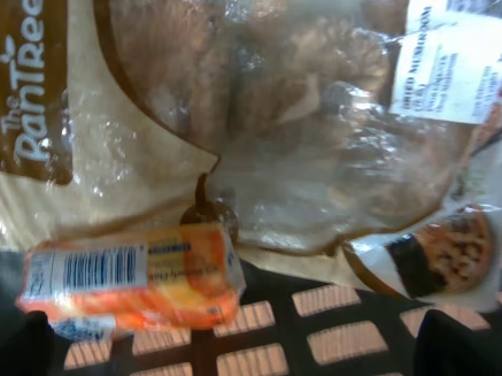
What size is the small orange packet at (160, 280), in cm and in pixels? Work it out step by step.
Actual span ≈ 7.7 cm
Endpoints: (20, 295), (241, 272)
Apparent span = √((241 − 20)² + (295 − 272)²) = 222 px
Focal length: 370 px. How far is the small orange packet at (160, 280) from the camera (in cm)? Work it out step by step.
Depth = focal length × actual span ÷ apparent span = 370 × 7.7 ÷ 222 = 12.8 cm
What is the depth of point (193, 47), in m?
0.12
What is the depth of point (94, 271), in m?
0.12
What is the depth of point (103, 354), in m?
0.16
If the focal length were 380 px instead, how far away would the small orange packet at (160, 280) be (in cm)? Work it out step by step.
Depth = focal length × actual span ÷ apparent span = 380 × 7.7 ÷ 222 = 13.2 cm
